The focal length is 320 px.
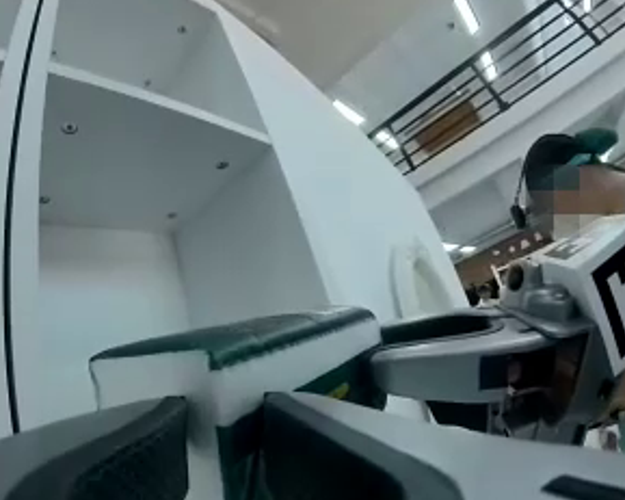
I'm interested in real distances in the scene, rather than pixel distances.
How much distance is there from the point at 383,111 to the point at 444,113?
173.9cm

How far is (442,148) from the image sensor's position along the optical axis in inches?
176.24

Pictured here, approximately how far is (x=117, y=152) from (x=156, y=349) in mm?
262

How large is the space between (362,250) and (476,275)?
24.924 ft

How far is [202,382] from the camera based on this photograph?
104 millimetres

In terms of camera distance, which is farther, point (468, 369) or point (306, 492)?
point (468, 369)

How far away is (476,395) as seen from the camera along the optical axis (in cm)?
17.5

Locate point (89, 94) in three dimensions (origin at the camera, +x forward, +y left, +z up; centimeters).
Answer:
(21.0, 17.6, 13.2)

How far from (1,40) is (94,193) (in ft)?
1.13

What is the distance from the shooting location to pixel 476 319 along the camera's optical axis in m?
0.24

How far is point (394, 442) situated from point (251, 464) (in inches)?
2.37

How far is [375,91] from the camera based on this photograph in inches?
230.02

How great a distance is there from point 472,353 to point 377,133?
5.16 metres

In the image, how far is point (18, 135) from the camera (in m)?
0.14

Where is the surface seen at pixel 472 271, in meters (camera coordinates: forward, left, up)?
(7.739, -3.766, -0.506)

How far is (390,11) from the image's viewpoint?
201.54 inches

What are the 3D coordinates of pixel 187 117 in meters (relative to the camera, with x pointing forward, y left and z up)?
(0.286, 0.117, 0.130)

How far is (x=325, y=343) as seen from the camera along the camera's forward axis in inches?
5.78

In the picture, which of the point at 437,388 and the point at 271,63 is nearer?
the point at 437,388

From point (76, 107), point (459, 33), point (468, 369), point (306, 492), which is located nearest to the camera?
point (306, 492)

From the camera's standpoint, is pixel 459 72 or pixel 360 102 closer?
pixel 459 72

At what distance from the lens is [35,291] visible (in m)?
0.13

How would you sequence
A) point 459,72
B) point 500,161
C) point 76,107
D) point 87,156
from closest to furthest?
point 76,107
point 87,156
point 500,161
point 459,72
